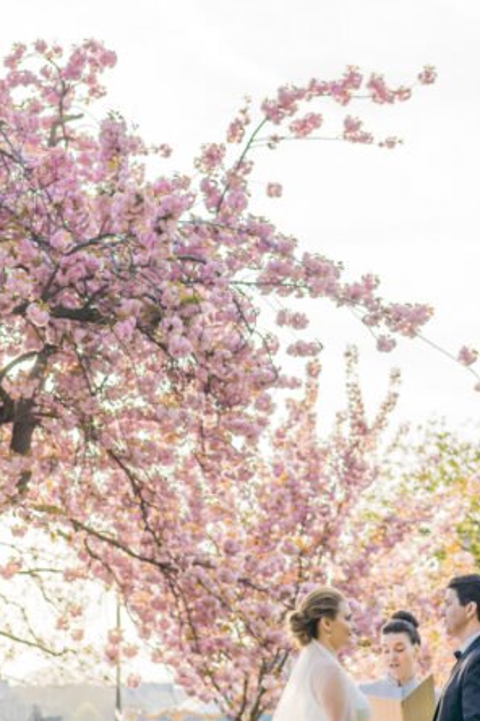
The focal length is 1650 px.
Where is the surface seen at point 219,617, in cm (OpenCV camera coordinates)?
(-20, 247, 1599)

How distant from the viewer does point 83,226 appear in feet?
40.8

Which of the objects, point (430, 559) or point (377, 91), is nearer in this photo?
point (377, 91)

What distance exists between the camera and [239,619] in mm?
16089

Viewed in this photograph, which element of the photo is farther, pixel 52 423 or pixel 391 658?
pixel 52 423

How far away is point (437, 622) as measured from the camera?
1065 inches

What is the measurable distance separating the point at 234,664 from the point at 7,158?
26.1 feet

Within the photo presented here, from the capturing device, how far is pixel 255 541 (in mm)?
18418

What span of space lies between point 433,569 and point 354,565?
36.4 feet

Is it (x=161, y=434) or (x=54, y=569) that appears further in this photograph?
(x=54, y=569)

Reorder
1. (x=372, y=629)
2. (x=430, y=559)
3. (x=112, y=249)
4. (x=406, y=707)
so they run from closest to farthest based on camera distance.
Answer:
(x=406, y=707) → (x=112, y=249) → (x=372, y=629) → (x=430, y=559)

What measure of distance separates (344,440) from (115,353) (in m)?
10.4

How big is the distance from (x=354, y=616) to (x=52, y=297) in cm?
694

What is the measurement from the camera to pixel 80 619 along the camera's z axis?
21.0 m

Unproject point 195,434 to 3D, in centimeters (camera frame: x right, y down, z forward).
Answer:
(-39, 64, 1438)

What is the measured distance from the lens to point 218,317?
12.7m

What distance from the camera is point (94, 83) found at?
1417 cm

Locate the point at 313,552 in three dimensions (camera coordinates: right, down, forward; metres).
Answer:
(0.94, 2.44, 21.11)

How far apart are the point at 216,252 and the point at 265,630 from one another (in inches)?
196

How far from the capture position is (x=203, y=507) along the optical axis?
52.1ft

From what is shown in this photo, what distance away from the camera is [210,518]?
1647 centimetres

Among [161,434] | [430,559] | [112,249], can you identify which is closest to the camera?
[112,249]

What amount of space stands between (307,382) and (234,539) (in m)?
7.79
